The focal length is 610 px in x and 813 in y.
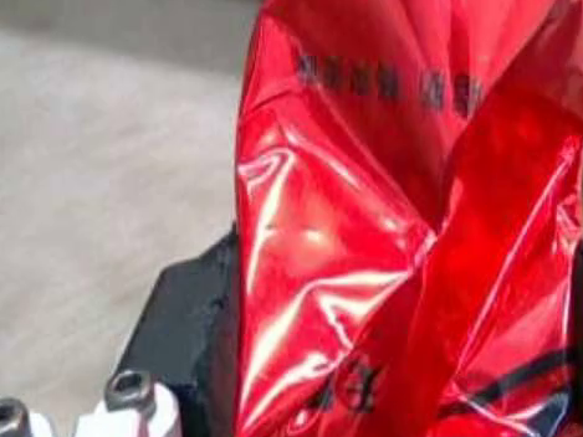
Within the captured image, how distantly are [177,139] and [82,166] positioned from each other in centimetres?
10.0

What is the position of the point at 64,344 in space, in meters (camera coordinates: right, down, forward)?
(-0.147, 0.062, 0.407)

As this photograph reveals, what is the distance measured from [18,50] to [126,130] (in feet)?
0.37

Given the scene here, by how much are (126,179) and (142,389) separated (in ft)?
1.54

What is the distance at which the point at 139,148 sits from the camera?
568mm

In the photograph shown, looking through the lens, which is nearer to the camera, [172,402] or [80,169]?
[172,402]

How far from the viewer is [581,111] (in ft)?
0.36

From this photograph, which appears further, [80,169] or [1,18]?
[1,18]

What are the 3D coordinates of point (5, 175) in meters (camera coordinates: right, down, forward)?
(-0.216, -0.024, 0.487)

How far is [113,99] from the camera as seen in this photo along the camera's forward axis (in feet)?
1.97

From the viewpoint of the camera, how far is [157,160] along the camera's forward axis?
1.859 ft

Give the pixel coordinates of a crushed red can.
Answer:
[409,314]

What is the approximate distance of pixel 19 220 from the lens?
0.46 metres

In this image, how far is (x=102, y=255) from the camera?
472mm

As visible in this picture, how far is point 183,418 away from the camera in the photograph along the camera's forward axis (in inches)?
3.44

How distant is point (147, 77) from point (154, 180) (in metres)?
0.13

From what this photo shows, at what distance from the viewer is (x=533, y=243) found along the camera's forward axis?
4.37 inches
